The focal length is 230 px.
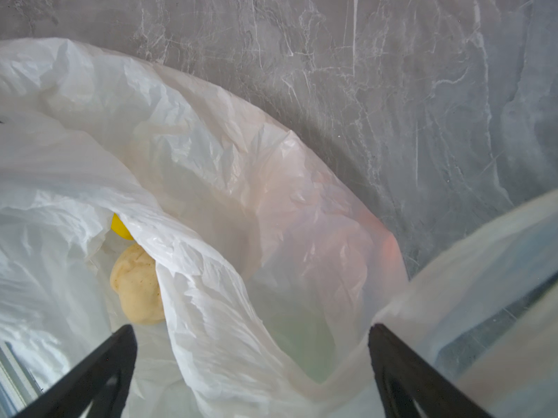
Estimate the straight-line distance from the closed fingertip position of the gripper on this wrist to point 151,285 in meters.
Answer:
0.125

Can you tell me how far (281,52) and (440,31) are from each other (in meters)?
0.175

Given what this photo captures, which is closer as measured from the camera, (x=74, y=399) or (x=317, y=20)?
(x=74, y=399)

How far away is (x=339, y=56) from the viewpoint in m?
0.267

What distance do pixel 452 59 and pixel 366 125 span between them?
116 millimetres

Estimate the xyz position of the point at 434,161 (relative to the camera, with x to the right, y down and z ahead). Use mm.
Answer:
(157, -45, 260)

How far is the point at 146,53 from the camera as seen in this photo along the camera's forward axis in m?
0.255

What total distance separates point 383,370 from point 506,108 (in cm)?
30.6

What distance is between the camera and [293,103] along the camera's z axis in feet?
0.849

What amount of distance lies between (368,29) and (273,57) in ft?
0.357

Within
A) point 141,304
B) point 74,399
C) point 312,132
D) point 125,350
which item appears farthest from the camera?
point 312,132

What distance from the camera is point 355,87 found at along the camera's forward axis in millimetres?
264

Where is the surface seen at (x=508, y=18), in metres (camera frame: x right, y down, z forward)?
(0.246, -0.192, 0.281)

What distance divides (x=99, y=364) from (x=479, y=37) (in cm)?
40.6

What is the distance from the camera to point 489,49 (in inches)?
10.86

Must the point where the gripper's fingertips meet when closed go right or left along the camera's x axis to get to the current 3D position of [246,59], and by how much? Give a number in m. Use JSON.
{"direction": "left", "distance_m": 0.028}

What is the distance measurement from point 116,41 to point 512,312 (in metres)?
0.495

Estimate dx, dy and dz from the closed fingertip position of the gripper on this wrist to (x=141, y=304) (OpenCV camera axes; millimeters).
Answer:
(-103, 23, 85)

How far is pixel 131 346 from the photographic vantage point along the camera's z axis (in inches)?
3.43

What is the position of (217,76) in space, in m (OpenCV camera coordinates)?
(-0.071, -0.139, 0.257)

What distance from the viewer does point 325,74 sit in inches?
10.39

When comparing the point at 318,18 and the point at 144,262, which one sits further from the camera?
the point at 318,18

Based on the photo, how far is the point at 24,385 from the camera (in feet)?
0.712

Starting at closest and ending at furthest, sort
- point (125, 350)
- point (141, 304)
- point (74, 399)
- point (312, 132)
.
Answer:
point (74, 399), point (125, 350), point (141, 304), point (312, 132)

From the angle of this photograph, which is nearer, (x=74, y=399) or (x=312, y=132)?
(x=74, y=399)

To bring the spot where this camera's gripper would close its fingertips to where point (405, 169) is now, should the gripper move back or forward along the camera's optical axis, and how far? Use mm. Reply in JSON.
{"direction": "forward", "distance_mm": 163}

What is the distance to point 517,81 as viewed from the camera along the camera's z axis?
0.898 ft
